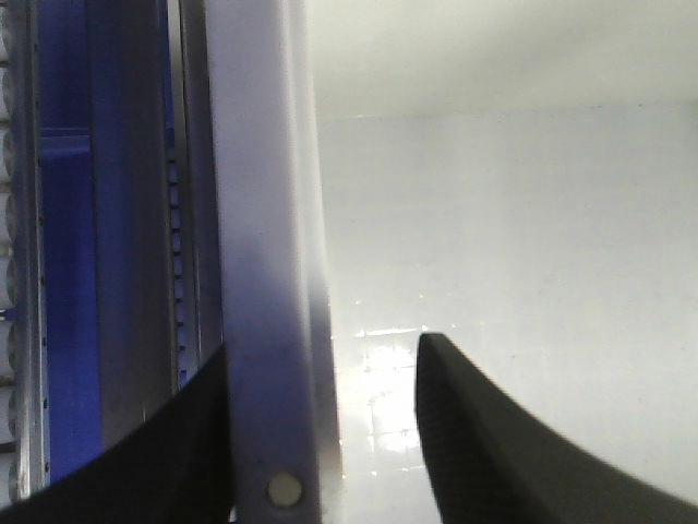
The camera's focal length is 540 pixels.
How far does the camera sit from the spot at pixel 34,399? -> 288 mm
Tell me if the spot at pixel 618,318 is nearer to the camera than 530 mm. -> yes
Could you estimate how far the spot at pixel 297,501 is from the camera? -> 85 mm
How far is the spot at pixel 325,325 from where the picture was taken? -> 99 mm
